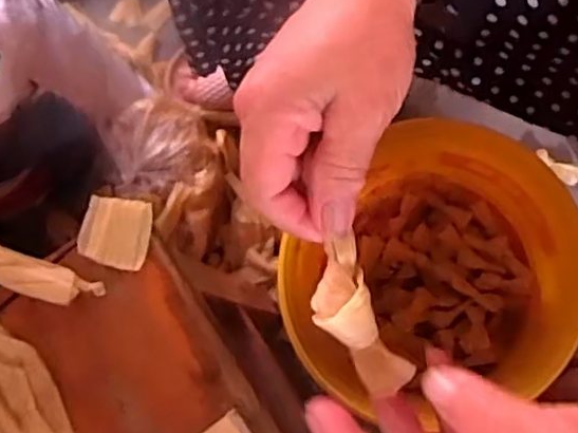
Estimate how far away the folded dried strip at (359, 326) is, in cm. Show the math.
Endpoints: (325, 245), (396, 395)
Physical size ≈ 7.1 cm
Apparent size = √((396 - 325)² + (395 - 245)²) = 166 px
Focal length ≈ 690 px
Distance from the camera = focal length · physical size / apparent size = 690 · 7.1 / 166 = 29.5 cm
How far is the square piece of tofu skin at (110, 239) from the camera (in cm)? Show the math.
Endpoints: (77, 235), (151, 235)
Physical size ≈ 4.0 cm
Apparent size = 151 - 77 = 74 px
Distance from the camera = focal length · physical size / apparent size = 690 · 4.0 / 74 = 37.3 cm
